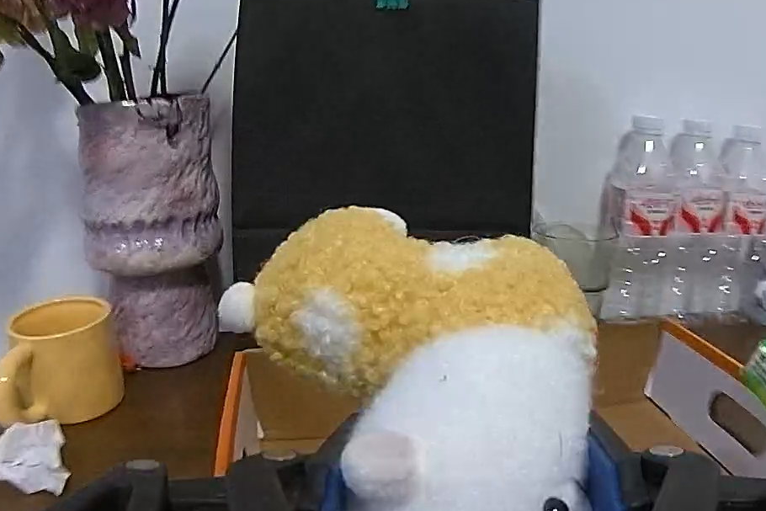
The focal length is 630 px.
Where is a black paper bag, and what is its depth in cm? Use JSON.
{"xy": [405, 111], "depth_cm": 50.0}
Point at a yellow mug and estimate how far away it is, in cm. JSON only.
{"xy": [59, 369], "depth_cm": 39.8}
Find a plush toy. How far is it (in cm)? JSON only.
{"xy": [466, 347], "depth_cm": 14.2}
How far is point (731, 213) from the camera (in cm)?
64.3
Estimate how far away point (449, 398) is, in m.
0.128
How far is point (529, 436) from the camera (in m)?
0.121
